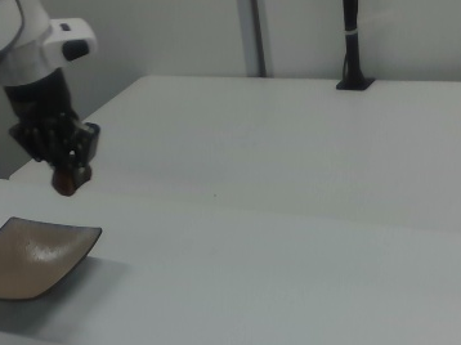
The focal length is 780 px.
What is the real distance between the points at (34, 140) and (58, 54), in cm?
16.0
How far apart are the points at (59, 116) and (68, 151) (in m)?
0.05
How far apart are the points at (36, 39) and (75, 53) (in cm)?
5.2
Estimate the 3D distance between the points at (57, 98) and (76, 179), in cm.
13.2
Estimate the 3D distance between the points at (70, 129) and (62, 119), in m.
0.02
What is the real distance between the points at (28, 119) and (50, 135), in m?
0.04
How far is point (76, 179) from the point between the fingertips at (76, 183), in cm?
2.5
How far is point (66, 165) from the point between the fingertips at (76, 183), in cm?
2.8
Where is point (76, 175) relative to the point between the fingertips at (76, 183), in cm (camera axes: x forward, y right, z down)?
-2.9, 0.4, -0.8
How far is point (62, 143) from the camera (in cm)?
100.5
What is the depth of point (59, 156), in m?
1.06
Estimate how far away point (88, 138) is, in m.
0.98
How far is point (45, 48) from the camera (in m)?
0.91
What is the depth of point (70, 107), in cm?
98.2
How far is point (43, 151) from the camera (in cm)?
103.1
